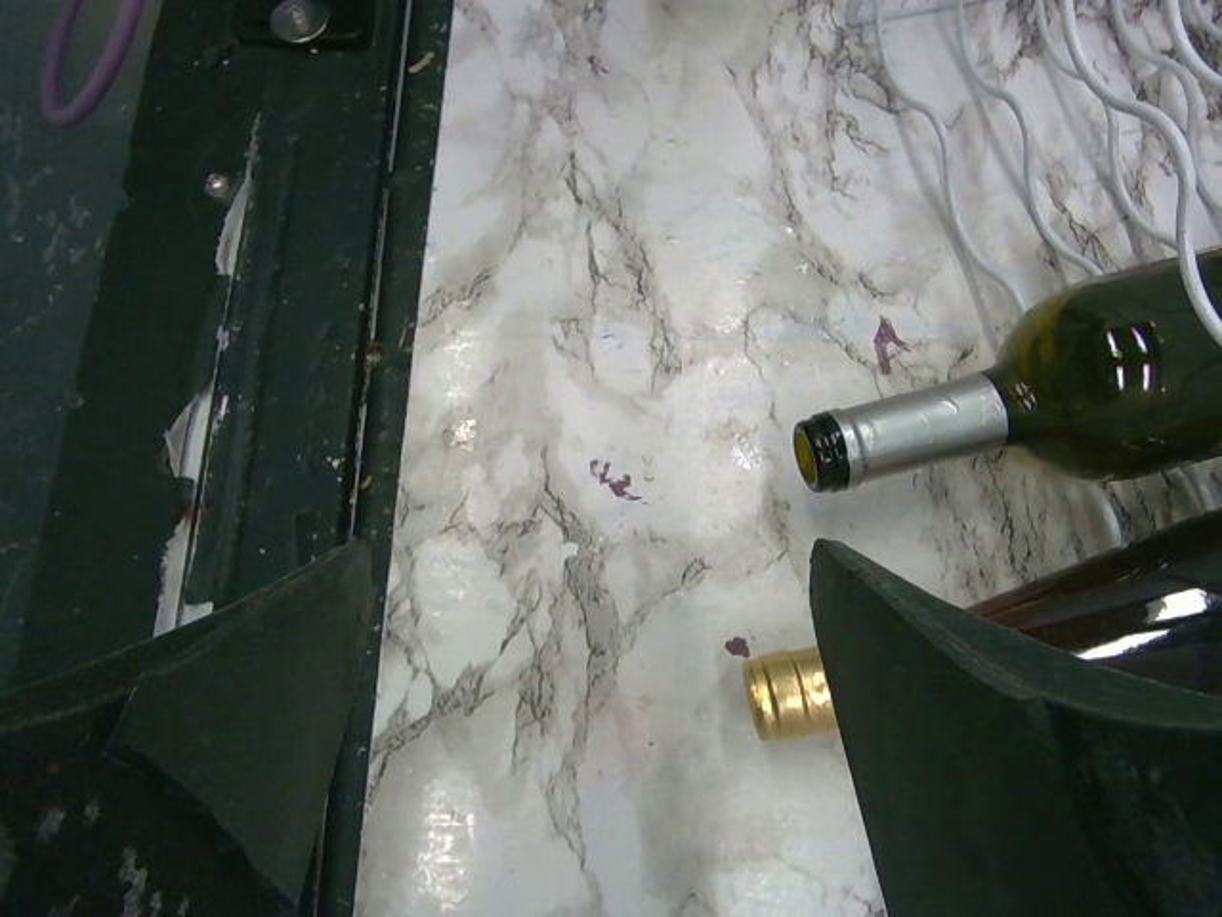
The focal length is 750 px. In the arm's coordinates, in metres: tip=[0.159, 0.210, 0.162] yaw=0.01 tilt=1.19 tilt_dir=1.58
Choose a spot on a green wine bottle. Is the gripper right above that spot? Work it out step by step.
Green wine bottle: at (1100, 386)
Going straight down, the gripper lands at: (602, 638)
Gap right in the image ≈ 0.171 m
Gap up in the image ≈ 0.074 m
Image right, in the arm's axes = (cos(yaw), sin(yaw)) = (cos(0.01), sin(0.01)) = (1.000, 0.010)
Image up, in the arm's axes = (-sin(yaw), cos(yaw)) = (-0.010, 1.000)
Move = gap right × image right + gap up × image up = 0.171 × (1.000, 0.010) + 0.074 × (-0.010, 1.000) = (0.170, 0.076) m
Target = tip + move = (0.159, 0.210) + (0.170, 0.076) = (0.329, 0.286) m
Length of the move = √(0.170² + 0.076²) = 0.186 m
Lined up (within 0.02 m)? 0.186 ≥ 0.02, so no
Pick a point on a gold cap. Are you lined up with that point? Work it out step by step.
Gold cap: at (787, 682)
Going straight down, the gripper lands at: (602, 638)
Gap right in the image ≈ 0.062 m
Gap up in the image ≈ -0.020 m
Image right, in the arm's axes = (cos(yaw), sin(yaw)) = (cos(0.01), sin(0.01)) = (1.000, 0.010)
Image up, in the arm's axes = (-sin(yaw), cos(yaw)) = (-0.010, 1.000)
Move = gap right × image right + gap up × image up = 0.062 × (1.000, 0.010) + (-0.020) × (-0.010, 1.000) = (0.062, -0.019) m
Target = tip + move = (0.159, 0.210) + (0.062, -0.019) = (0.221, 0.191) m
Length of the move = √(0.062² + (-0.019)²) = 0.065 m
Lined up (within 0.02 m)? 0.065 ≥ 0.02, so no
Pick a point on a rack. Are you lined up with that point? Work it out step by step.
Rack: at (1093, 48)
Going straight down, the gripper lands at: (602, 638)
Gap right in the image ≈ 0.250 m
Gap up in the image ≈ 0.287 m
Image right, in the arm's axes = (cos(yaw), sin(yaw)) = (cos(0.01), sin(0.01)) = (1.000, 0.010)
Image up, in the arm's axes = (-sin(yaw), cos(yaw)) = (-0.010, 1.000)
Move = gap right × image right + gap up × image up = 0.250 × (1.000, 0.010) + 0.287 × (-0.010, 1.000) = (0.247, 0.289) m
Target = tip + move = (0.159, 0.210) + (0.247, 0.289) = (0.406, 0.499) m
Length of the move = √(0.247² + 0.289²) = 0.380 m
Lined up (within 0.02 m)? 0.380 ≥ 0.02, so no
